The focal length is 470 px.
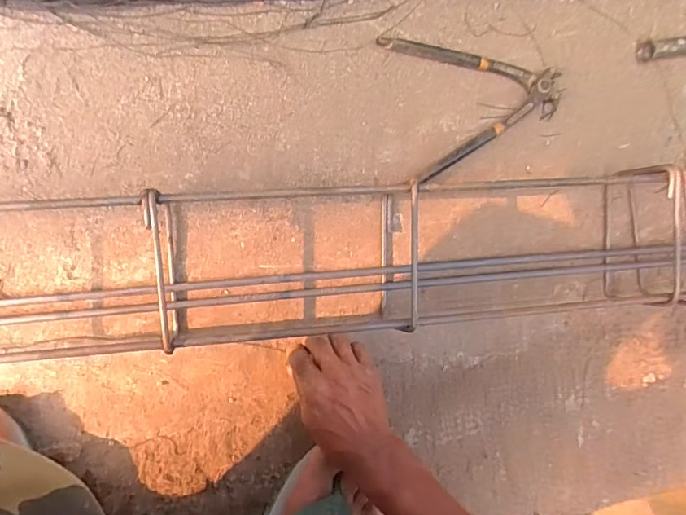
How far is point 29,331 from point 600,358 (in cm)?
61.9

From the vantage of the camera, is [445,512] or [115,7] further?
[115,7]

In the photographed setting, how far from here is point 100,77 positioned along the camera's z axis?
469 millimetres

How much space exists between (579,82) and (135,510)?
680 millimetres

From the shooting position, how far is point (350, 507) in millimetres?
458

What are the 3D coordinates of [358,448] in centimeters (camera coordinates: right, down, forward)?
(1.3, 16.9, 42.1)

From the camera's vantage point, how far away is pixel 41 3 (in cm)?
44.7

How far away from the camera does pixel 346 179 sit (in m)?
0.520

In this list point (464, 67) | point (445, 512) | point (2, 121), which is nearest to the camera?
point (445, 512)

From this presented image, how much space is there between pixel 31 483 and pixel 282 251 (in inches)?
12.28

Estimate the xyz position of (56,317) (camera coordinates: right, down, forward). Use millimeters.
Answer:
(-290, 60, 455)

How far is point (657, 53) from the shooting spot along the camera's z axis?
578 mm

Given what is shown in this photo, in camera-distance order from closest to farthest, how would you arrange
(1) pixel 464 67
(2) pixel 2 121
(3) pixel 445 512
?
(3) pixel 445 512
(2) pixel 2 121
(1) pixel 464 67

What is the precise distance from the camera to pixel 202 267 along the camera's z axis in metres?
0.487

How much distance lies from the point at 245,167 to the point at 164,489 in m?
0.339

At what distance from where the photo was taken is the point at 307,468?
0.465 metres

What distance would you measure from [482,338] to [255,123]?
13.68 inches

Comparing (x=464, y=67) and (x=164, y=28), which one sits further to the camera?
(x=464, y=67)

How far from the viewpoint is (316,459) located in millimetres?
466

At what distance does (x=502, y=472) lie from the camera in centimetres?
53.5

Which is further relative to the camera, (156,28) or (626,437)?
(626,437)

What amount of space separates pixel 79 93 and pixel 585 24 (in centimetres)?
57.7

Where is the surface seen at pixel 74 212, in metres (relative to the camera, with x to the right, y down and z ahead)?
(-0.274, -0.046, 0.460)
